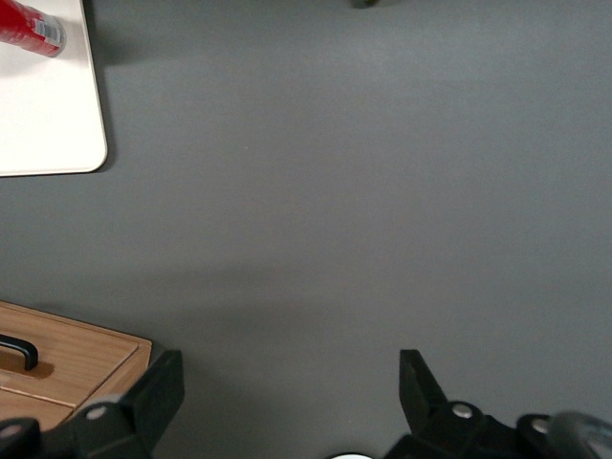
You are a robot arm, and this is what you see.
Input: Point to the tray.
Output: x=48, y=115
